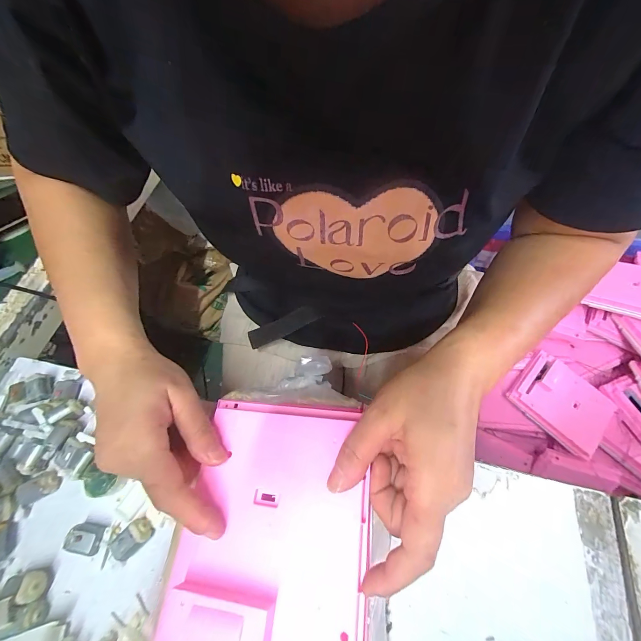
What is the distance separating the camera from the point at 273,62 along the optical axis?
5.66 inches

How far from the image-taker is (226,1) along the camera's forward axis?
13.5 cm

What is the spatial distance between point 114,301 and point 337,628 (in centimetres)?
27.7

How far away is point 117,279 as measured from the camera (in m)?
0.270

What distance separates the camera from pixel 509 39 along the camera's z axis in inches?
5.08

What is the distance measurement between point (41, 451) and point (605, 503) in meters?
0.494

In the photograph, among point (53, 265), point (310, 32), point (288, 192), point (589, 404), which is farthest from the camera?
point (589, 404)

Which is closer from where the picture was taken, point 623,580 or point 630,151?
point 630,151

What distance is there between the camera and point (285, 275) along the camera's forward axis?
0.380 meters

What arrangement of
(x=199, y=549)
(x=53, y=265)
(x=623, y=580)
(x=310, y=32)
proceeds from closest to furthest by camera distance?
(x=310, y=32) → (x=199, y=549) → (x=623, y=580) → (x=53, y=265)

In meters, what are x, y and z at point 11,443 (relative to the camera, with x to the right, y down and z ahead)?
(-0.292, 0.116, 0.287)

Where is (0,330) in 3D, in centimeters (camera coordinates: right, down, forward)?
(-37.7, 1.1, 35.8)

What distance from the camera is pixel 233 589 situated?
0.188 m

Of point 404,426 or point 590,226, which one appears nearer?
point 404,426

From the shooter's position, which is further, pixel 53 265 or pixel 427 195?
pixel 53 265

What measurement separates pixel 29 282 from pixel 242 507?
1.342ft

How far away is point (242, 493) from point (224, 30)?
0.870 ft

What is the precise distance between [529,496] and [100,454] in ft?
1.069

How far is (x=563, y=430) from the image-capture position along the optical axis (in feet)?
1.810

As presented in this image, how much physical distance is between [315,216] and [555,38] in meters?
0.129

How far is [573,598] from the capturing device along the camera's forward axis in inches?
8.72

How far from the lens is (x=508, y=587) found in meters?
0.226

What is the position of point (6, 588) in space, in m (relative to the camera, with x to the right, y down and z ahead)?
(-0.250, 0.213, 0.242)
